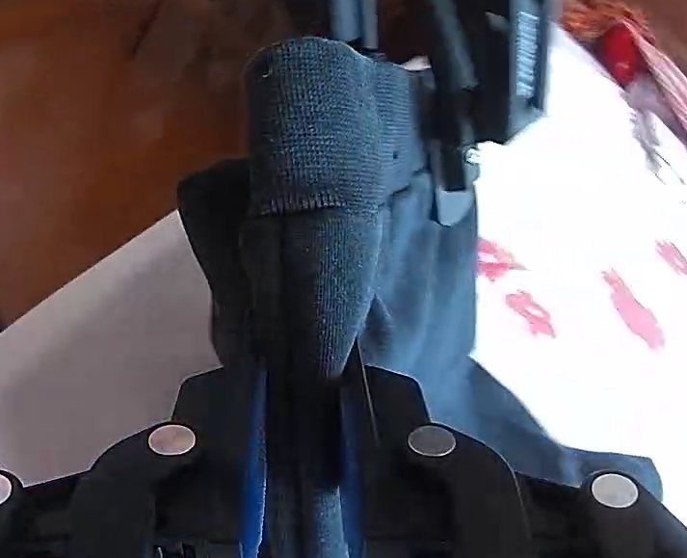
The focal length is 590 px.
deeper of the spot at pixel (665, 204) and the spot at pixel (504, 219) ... The spot at pixel (665, 204).
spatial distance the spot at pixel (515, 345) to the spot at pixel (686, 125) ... 1.067 metres.
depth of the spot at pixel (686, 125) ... 1.152 metres.
